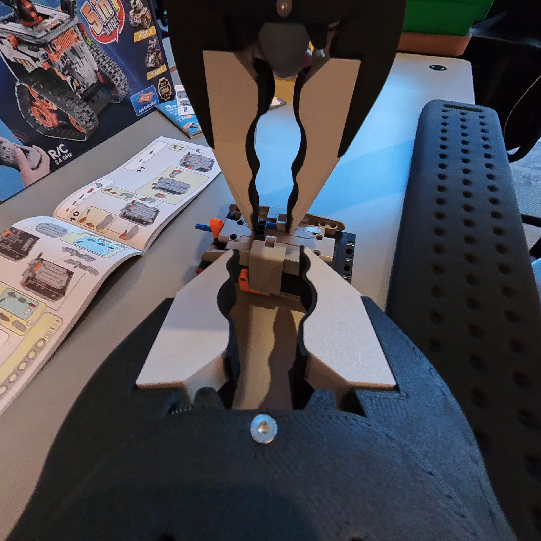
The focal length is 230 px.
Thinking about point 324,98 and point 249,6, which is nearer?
point 249,6

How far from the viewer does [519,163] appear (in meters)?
1.47

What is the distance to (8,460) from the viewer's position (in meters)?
0.13

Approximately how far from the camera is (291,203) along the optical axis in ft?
0.50

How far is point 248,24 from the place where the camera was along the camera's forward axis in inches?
3.62

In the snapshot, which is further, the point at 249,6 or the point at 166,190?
the point at 166,190

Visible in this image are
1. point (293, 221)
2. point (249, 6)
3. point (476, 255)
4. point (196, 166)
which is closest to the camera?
point (249, 6)

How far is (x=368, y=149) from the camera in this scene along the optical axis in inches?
12.33

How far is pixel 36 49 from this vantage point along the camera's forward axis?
237mm

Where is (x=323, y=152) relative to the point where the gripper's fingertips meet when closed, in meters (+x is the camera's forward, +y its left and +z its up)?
(-0.029, -0.029, 0.050)

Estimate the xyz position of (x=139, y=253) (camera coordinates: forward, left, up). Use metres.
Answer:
(0.213, 0.123, 0.016)

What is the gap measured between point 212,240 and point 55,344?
14.3 centimetres

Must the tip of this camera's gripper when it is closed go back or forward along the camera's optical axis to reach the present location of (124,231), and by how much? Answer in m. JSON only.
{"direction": "forward", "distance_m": 0.071}

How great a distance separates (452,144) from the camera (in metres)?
0.28

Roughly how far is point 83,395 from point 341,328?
7.8cm

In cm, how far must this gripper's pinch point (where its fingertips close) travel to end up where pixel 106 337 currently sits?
14.3

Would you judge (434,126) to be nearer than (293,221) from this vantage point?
No

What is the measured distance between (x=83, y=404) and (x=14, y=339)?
0.595 feet

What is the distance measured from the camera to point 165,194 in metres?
0.26

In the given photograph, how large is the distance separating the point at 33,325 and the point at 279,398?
19.2 centimetres

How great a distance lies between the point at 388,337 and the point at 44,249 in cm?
27.3

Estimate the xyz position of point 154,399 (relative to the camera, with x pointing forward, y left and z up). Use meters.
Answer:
(0.060, 0.030, -0.034)

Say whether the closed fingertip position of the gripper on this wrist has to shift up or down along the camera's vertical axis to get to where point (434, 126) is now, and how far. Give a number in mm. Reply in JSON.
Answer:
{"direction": "up", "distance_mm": 178}

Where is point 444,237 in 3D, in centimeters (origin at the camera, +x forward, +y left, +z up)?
(19.8, -15.2, 2.8)

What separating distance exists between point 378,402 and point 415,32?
0.86 m

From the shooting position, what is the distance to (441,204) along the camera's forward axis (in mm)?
223

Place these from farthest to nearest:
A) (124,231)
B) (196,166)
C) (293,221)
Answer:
(196,166) > (124,231) > (293,221)
